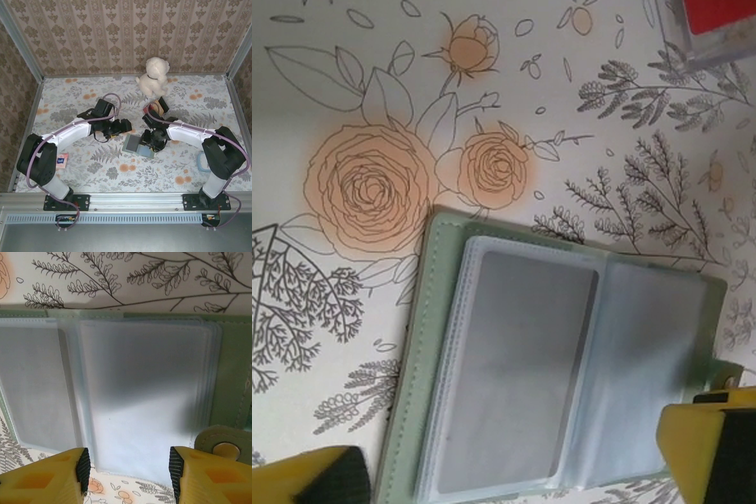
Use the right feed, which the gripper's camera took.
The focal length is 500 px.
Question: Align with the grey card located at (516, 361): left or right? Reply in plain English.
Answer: Left.

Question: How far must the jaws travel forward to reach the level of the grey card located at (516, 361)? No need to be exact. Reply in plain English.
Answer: 8 centimetres along the approach axis.

